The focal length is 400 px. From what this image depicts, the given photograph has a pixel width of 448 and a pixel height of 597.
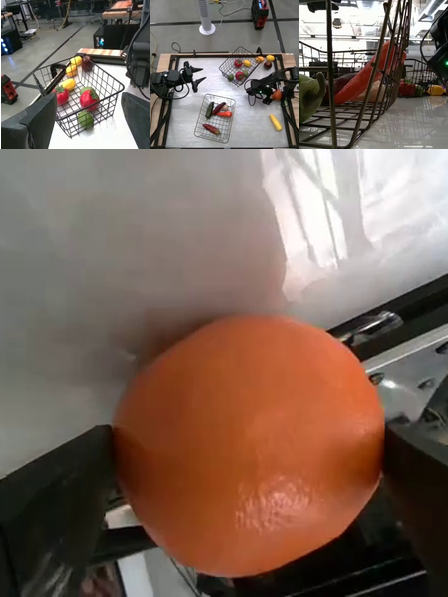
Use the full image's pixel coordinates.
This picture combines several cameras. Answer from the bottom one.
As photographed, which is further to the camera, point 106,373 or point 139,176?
point 106,373

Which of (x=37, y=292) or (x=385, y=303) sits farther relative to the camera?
(x=385, y=303)

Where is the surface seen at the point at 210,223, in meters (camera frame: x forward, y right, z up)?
(0.093, -0.003, 0.035)

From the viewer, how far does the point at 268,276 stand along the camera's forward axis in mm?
118

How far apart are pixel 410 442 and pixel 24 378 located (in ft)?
0.359

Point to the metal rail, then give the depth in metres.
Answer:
[418, 367], 0.174 metres

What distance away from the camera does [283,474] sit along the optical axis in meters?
0.089

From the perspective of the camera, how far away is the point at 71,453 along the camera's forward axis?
86 millimetres

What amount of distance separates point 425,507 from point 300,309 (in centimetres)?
7.4

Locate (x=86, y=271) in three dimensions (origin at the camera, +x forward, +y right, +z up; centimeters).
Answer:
(9.3, -3.2, 2.4)

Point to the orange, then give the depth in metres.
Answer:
(250, 442), 0.088 metres

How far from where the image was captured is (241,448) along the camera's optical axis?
0.088 meters

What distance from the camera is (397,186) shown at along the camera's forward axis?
0.103m

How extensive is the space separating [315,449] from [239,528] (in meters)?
0.025

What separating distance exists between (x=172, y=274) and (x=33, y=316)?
0.121 feet

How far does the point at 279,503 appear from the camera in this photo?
0.294 feet

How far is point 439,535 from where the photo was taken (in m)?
0.084

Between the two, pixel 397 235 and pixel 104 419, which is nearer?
pixel 397 235

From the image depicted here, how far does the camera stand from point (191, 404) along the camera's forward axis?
92 millimetres
